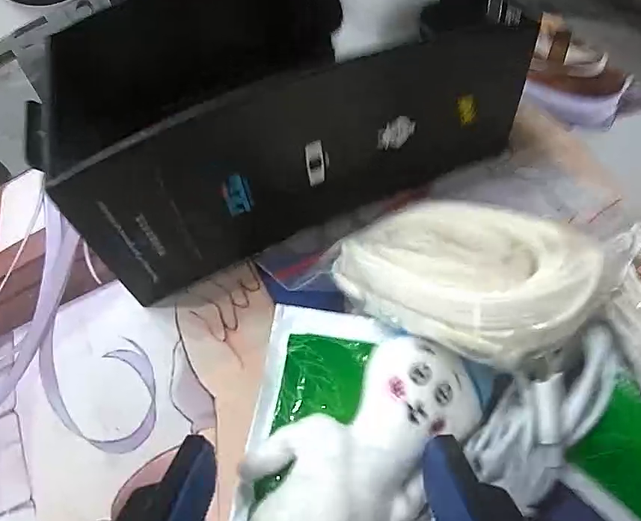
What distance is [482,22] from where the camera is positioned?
16.9 centimetres

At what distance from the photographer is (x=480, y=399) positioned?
0.130 metres

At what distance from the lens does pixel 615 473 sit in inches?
4.72

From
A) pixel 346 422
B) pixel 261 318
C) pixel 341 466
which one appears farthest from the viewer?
pixel 261 318

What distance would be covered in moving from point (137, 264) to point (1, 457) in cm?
10.2

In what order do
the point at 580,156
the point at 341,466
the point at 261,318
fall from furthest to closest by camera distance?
the point at 580,156
the point at 261,318
the point at 341,466

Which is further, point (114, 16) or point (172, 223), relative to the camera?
point (114, 16)

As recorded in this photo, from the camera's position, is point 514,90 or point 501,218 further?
point 514,90

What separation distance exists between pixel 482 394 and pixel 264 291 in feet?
0.286

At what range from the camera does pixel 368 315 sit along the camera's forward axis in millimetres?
163

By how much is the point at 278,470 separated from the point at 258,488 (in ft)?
0.035

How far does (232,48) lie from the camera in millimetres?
224

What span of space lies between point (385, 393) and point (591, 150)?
173 mm

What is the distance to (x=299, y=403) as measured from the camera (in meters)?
0.147

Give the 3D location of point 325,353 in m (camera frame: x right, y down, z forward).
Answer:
(0.002, 0.032, 0.156)

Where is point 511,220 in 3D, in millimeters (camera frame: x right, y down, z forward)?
(62, -14, 140)

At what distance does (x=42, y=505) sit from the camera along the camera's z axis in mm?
132

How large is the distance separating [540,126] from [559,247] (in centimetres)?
11.6

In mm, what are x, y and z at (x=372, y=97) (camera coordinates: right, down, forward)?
(17, -53, 143)

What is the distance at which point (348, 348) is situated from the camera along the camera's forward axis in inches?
6.15

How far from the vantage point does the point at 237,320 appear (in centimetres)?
16.6

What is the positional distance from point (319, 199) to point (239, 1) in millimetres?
121

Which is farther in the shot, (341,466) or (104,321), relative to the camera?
(104,321)
